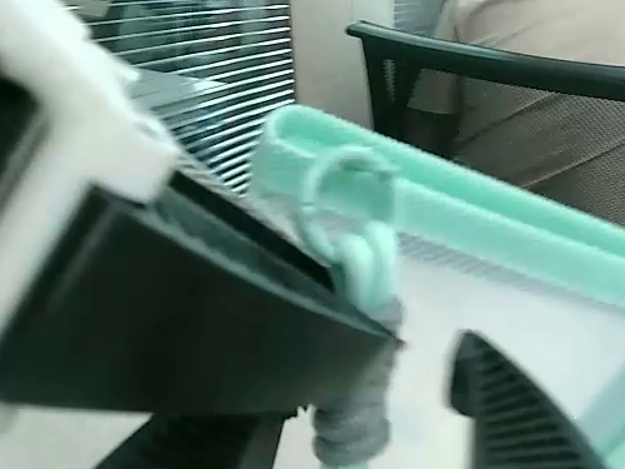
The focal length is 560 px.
Looking at this photo, what's the depth of point (463, 364)? [cm] Digits only.
11.8
What depth would a depth sensor at the camera report for point (116, 434)? [cm] Digits only.
34.0
Is it point (488, 355) or point (160, 458) that's farther from the camera?
point (488, 355)
Guess how far point (58, 237) is from the lens. [cm] Digits only.
5.1
Depth reading at point (118, 109)? [cm] Digits only.
5.2
